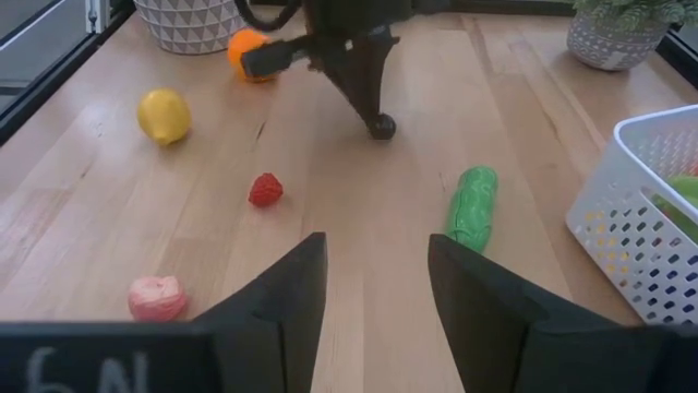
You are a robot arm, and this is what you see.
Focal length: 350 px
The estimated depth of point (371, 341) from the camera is 21.9 cm.
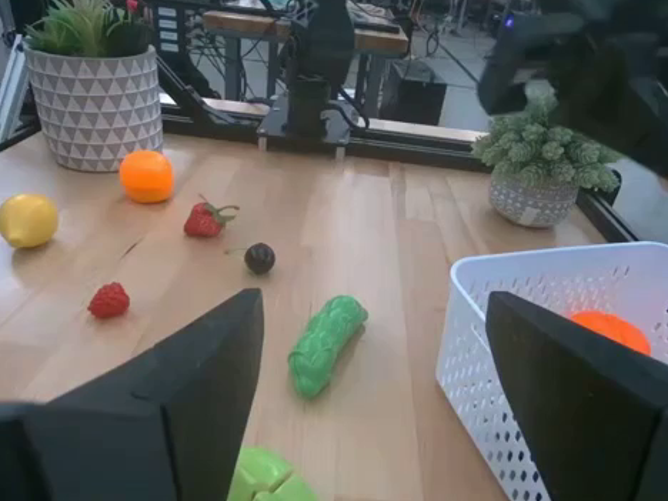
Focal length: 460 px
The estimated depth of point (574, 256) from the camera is 31.8 cm.
